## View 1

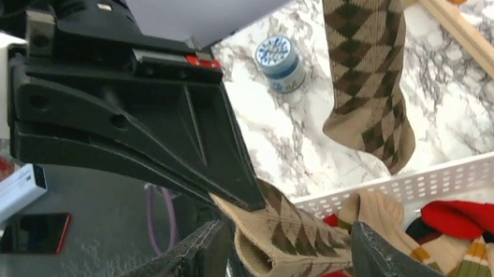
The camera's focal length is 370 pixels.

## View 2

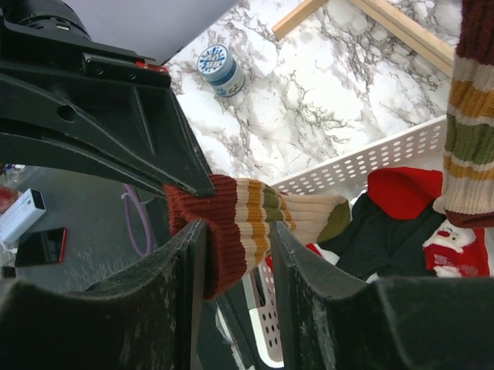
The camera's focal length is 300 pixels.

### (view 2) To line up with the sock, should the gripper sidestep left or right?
Right.

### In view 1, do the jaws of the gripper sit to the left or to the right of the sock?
Left.

